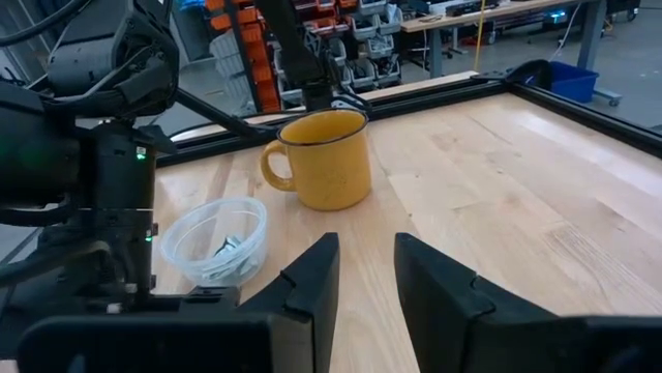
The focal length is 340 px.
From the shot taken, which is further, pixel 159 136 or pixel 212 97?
pixel 212 97

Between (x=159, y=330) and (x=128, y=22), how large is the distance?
0.845 ft

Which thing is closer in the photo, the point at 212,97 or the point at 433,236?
the point at 433,236

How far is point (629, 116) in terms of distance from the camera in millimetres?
2201

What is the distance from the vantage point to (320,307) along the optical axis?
0.07 m

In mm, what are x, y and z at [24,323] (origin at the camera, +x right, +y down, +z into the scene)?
(-150, 65, 162)

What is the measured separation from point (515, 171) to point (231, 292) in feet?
1.16

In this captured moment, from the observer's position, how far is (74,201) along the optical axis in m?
0.21

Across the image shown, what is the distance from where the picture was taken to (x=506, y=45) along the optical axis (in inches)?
153.13

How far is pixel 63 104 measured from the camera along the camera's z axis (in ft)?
0.62

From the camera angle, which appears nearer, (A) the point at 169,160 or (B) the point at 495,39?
(A) the point at 169,160

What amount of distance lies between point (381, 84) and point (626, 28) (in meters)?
3.69

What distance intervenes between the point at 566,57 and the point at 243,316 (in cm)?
391.8

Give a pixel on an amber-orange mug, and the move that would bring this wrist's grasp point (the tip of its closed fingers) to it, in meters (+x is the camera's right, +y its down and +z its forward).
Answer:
(323, 154), offset (-0.021, -0.057, 0.256)

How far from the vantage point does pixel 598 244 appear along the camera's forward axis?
0.30m

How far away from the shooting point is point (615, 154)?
0.40 metres

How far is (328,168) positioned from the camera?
0.38 metres

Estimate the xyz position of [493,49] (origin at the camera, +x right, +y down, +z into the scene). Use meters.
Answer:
(1.831, -1.604, 3.803)
